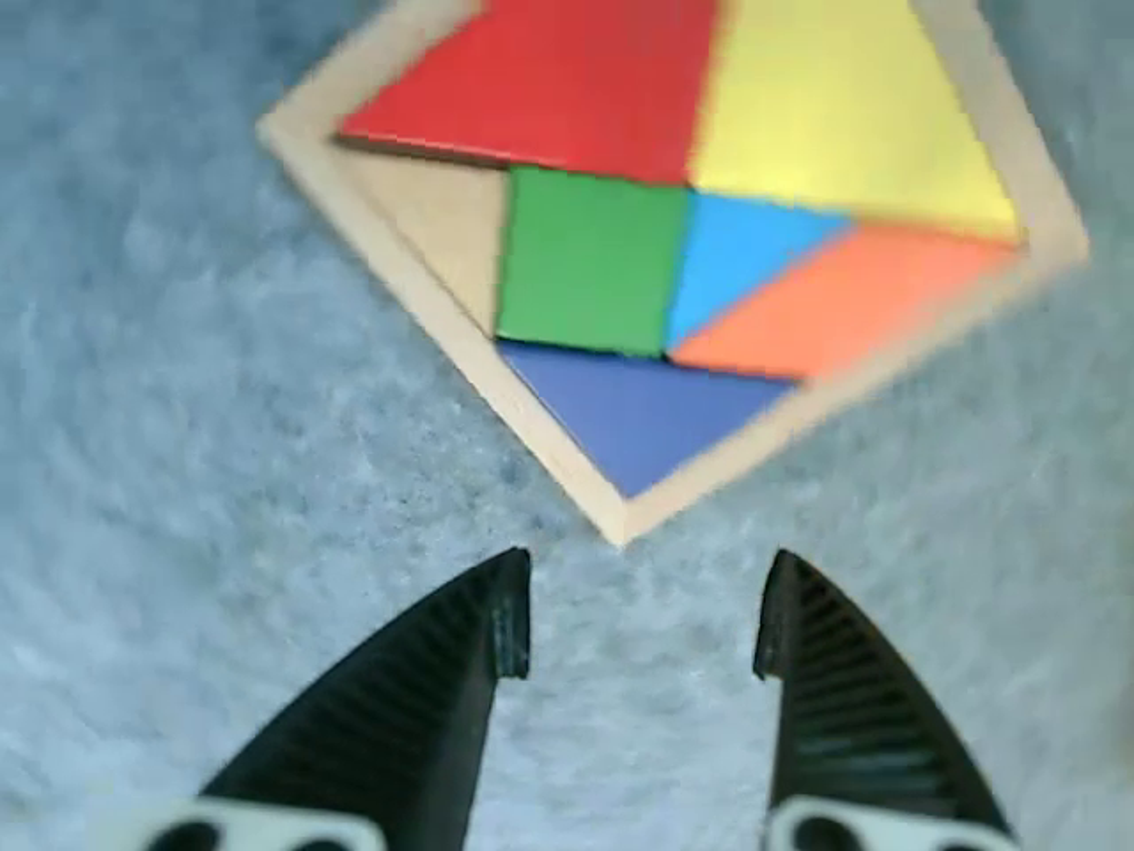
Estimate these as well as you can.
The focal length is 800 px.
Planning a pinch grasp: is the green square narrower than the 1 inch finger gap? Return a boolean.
False
